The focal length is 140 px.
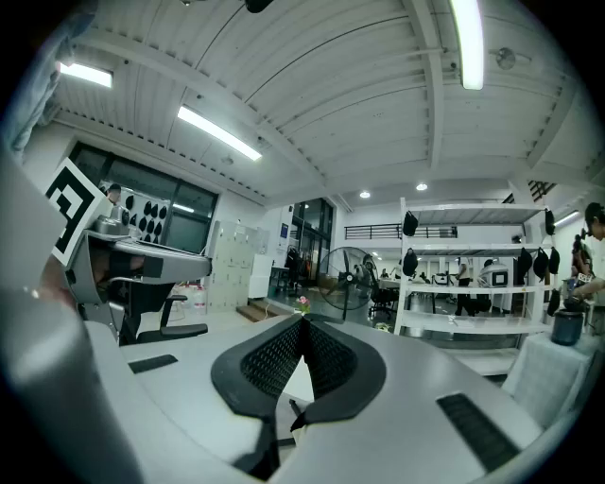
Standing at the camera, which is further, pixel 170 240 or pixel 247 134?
pixel 170 240

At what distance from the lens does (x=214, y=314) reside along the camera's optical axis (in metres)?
2.281

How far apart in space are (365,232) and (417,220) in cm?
608.9

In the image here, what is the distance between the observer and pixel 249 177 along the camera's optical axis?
2.889 metres

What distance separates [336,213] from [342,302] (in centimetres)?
570.6

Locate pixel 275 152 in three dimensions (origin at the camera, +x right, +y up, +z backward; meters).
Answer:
(-0.460, 1.532, -2.110)

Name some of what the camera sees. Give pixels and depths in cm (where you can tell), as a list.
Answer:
- standing fan (348, 275): 164.2 cm
- white shelves (473, 288)

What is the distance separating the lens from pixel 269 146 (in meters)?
1.965

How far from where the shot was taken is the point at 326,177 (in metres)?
2.670

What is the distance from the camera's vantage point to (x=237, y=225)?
9.274ft

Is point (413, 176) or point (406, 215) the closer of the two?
point (406, 215)

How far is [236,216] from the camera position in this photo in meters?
3.236

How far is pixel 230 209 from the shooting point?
3.108 metres

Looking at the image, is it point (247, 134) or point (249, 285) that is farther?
point (249, 285)

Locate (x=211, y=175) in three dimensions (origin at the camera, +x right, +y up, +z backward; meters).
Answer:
(-2.016, 1.526, -2.638)

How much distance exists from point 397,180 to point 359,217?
5.319 meters

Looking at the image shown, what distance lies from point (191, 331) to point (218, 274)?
2.257 meters

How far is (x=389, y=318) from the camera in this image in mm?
2320
